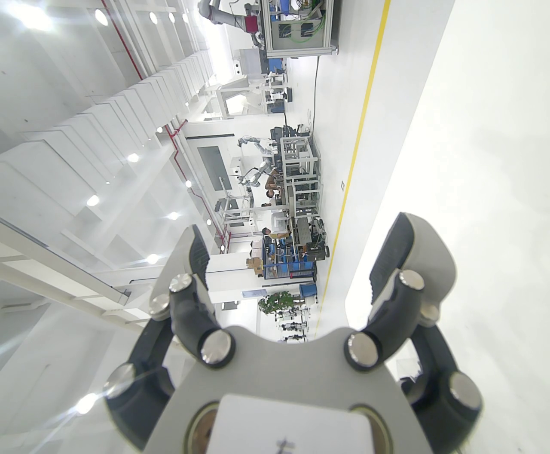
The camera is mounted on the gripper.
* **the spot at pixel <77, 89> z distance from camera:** 377 cm
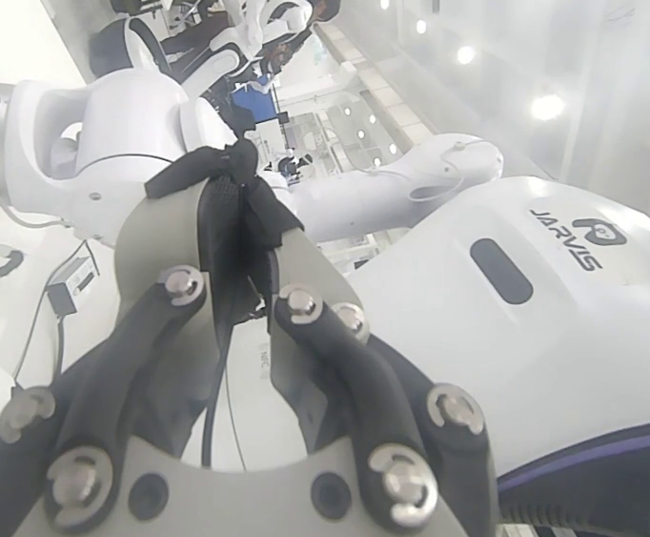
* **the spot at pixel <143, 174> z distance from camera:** 22 cm
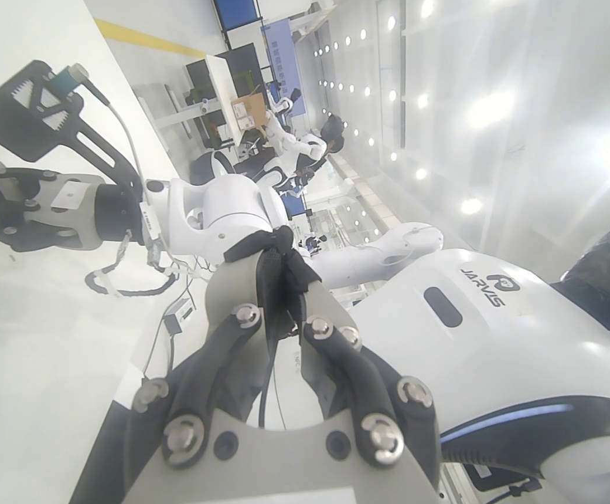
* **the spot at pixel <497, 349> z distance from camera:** 31 cm
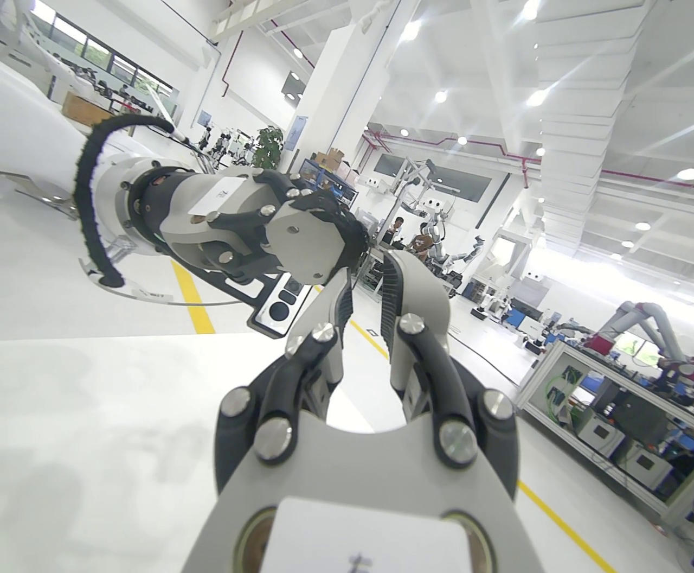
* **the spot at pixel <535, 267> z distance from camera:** 670 cm
